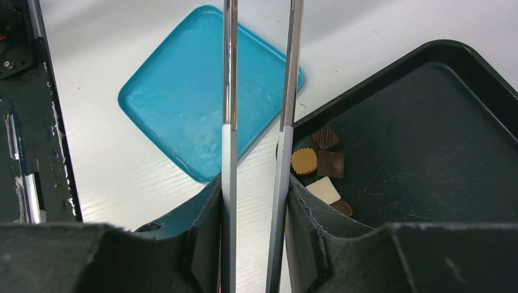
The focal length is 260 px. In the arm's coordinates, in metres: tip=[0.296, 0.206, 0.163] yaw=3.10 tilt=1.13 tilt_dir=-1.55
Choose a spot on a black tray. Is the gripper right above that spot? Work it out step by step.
Black tray: pixel (423, 122)
Spot straight below the gripper: (254, 177)
Error right in the picture ≈ 0.166 m
Error up in the picture ≈ 0.077 m
Picture right, in the arm's axes = (cos(yaw), sin(yaw)) = (cos(3.10), sin(3.10)) = (-0.999, 0.042)
Picture up, in the arm's axes = (-sin(yaw), cos(yaw)) = (-0.042, -0.999)
Move = error right × picture right + error up × picture up = 0.166 × (-0.999, 0.042) + 0.077 × (-0.042, -0.999) = (-0.169, -0.070) m
Goal = tip + move = (0.296, 0.206) + (-0.169, -0.070) = (0.127, 0.136) m
Distance to move = √((-0.169)² + (-0.070)²) = 0.183 m
Lined up (within 0.02 m)? 0.183 ≥ 0.02, so no
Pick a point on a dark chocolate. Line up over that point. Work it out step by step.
Dark chocolate: pixel (331, 159)
Spot straight below the gripper: (254, 177)
Error right in the picture ≈ 0.063 m
Error up in the picture ≈ 0.036 m
Picture right, in the arm's axes = (cos(yaw), sin(yaw)) = (cos(3.10), sin(3.10)) = (-0.999, 0.042)
Picture up, in the arm's axes = (-sin(yaw), cos(yaw)) = (-0.042, -0.999)
Move = error right × picture right + error up × picture up = 0.063 × (-0.999, 0.042) + 0.036 × (-0.042, -0.999) = (-0.064, -0.033) m
Goal = tip + move = (0.296, 0.206) + (-0.064, -0.033) = (0.232, 0.173) m
Distance to move = √((-0.064)² + (-0.033)²) = 0.072 m
Lined up to begin with (within 0.02 m)? 0.072 ≥ 0.02, so no
